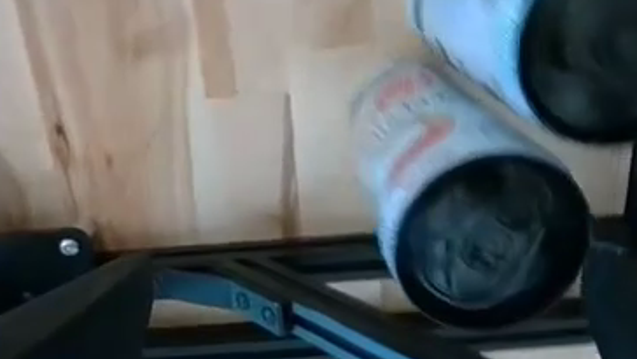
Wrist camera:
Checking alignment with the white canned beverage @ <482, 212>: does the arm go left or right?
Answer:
Right
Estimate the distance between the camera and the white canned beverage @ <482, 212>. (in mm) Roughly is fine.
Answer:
161 mm
